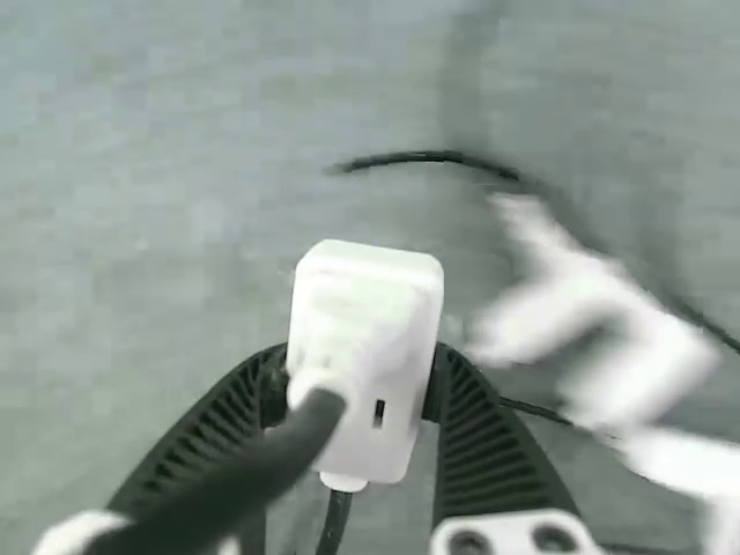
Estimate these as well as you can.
**Question:** how wide the white plug block at pixel (365, 312) is?
(1) 6.2 cm (2) 11.8 cm (3) 3.2 cm
**Answer:** 3

**Question:** What is the length of the white plug block at pixel (365, 312) at its widest or tallest, whichever is longer?
(1) 4.5 cm (2) 6.3 cm
**Answer:** 2

**Question:** How far does the camera sit from the white plug block at pixel (365, 312)?
(1) 18.8 cm (2) 11.5 cm
**Answer:** 2

